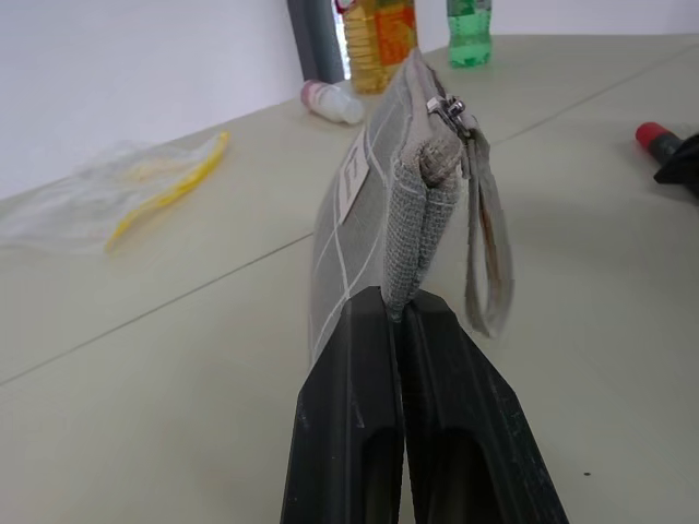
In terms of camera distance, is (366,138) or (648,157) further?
(648,157)

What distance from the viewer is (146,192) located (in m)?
0.421

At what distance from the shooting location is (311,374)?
0.234ft

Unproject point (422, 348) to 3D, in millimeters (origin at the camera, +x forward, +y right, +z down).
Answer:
(70, 12, 14)

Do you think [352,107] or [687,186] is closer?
[687,186]

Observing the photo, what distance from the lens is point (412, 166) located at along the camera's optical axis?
0.244ft

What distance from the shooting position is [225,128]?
2.057ft

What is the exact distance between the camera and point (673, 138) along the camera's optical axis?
0.279 meters

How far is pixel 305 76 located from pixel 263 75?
0.077 m

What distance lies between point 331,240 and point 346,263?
0.018m

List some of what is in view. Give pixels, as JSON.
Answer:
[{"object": "raised grid pouch", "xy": [378, 207]}]

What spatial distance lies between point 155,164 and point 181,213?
0.466 feet

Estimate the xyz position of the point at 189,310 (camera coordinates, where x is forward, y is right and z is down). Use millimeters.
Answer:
(267, -99, 29)

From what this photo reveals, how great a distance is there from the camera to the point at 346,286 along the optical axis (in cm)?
14.1

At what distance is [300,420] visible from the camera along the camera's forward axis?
2.55 inches

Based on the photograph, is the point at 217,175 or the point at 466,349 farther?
the point at 217,175

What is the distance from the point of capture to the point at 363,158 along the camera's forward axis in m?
0.155

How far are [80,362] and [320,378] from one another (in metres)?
0.235
